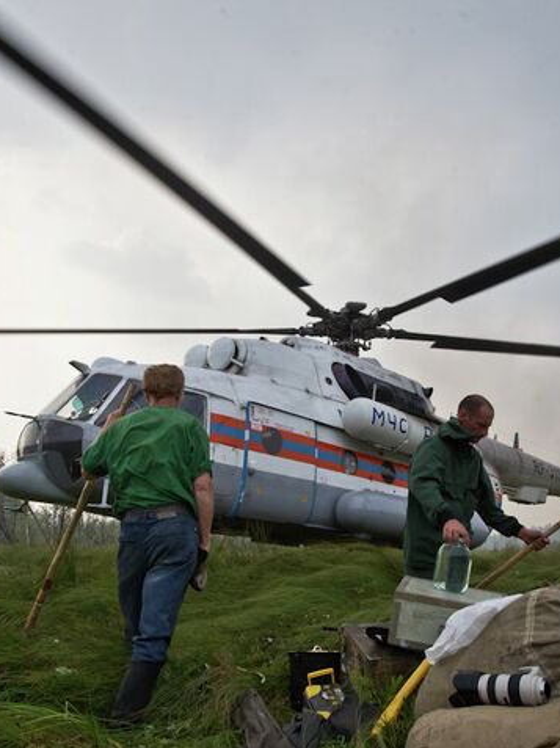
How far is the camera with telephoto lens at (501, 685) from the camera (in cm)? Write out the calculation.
Edges: (452, 687), (551, 687)
Real size ~ 35.2 cm
Size in the image = 551 - 452 = 99 px
Focal length ~ 730 px
Depth = focal length * real size / size in the image = 730 * 35.2 / 99 = 259.6 cm
